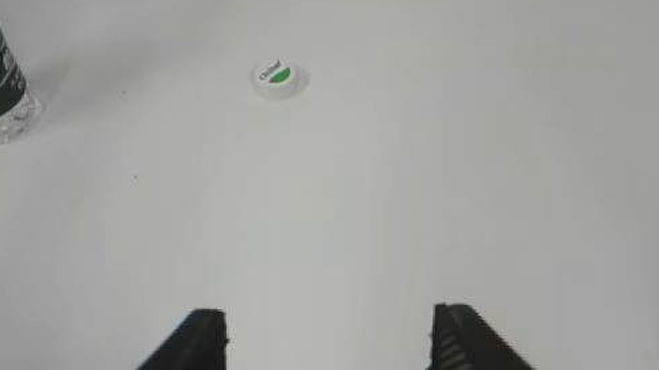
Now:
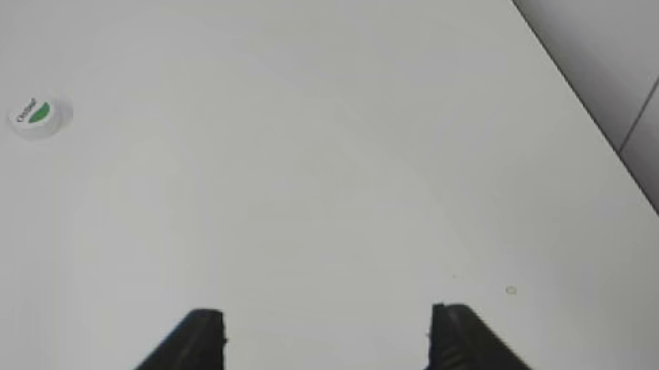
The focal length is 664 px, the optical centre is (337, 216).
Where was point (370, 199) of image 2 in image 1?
[573, 245]
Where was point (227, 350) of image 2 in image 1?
[386, 347]
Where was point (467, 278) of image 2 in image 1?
out of view
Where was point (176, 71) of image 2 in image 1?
[412, 67]
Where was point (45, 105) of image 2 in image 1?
[287, 69]
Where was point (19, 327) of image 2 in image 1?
[211, 262]
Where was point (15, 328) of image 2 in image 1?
[207, 262]
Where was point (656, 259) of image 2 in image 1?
out of view
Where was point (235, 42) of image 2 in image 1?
[476, 52]
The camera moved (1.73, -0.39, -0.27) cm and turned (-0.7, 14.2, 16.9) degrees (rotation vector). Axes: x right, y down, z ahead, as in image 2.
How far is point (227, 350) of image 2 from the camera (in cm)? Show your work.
In image 1: (386, 347)
Lens distortion: small
Without the rotation = (386, 347) rotated by (0.7, -14.2, -16.9) degrees = (258, 344)
Disparity in x = 258 - 227 = 31 px
Pixels from centre = 258 - 337 = -79 px
Depth = (focal length * move right - pixels from centre * move ahead) / disparity = (664 * 1.73 - (-79) * (-0.27)) / 31 = (1148.72 - 21.33) / 31 = 1127.39 / 31 = 36.4 cm
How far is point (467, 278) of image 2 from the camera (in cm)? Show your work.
In image 1: out of view, so can't triangulate
Depth ~ 40.2 cm
